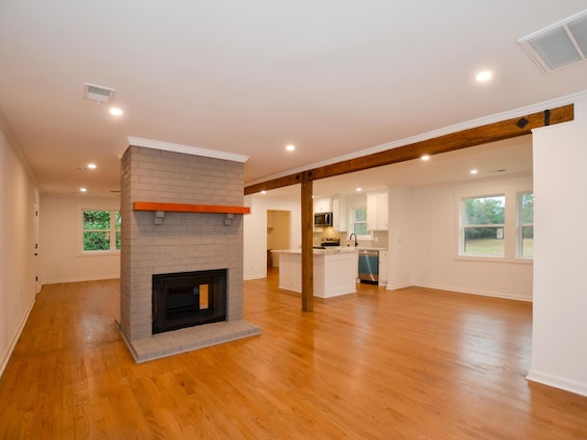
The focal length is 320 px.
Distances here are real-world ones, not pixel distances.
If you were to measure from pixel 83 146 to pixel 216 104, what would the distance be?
2.47 meters

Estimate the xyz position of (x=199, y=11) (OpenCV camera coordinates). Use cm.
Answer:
(-49, -109, 167)

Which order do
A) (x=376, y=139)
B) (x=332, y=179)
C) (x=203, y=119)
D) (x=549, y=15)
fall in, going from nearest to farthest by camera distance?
(x=549, y=15) < (x=203, y=119) < (x=376, y=139) < (x=332, y=179)

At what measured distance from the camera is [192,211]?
412 centimetres

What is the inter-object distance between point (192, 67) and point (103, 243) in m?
8.97

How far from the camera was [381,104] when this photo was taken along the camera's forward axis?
9.38ft

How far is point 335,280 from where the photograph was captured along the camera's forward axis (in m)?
6.75

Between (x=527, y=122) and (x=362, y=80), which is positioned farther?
(x=527, y=122)

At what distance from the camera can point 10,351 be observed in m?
3.66

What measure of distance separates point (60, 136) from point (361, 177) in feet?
16.5

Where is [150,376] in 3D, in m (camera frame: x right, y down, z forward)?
(-1.38, 1.51, 3.10)

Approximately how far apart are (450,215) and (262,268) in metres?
5.19

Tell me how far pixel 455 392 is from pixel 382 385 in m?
0.61

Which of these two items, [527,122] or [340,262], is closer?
[527,122]

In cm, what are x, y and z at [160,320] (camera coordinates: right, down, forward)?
(-172, 130, 415)

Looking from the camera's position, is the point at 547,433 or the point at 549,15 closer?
the point at 549,15

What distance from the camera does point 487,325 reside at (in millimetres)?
4615

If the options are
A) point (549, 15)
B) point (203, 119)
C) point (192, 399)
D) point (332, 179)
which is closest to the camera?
point (549, 15)

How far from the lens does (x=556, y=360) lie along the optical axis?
2798 millimetres

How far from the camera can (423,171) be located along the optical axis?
602 cm

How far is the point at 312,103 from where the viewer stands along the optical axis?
2843 millimetres

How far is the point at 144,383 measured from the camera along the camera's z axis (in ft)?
9.67

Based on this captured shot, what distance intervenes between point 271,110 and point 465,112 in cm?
188
